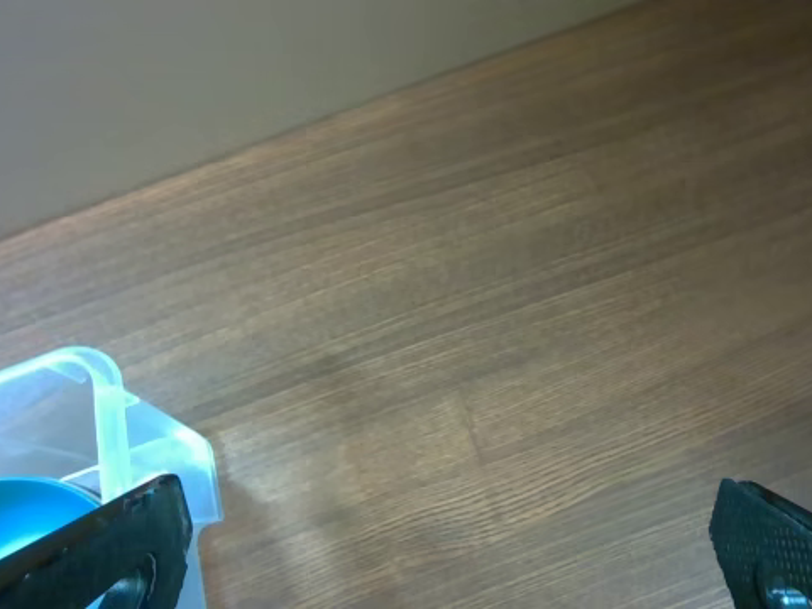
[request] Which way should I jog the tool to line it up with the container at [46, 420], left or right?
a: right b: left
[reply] b
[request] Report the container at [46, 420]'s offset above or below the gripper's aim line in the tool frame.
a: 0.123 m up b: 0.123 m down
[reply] b
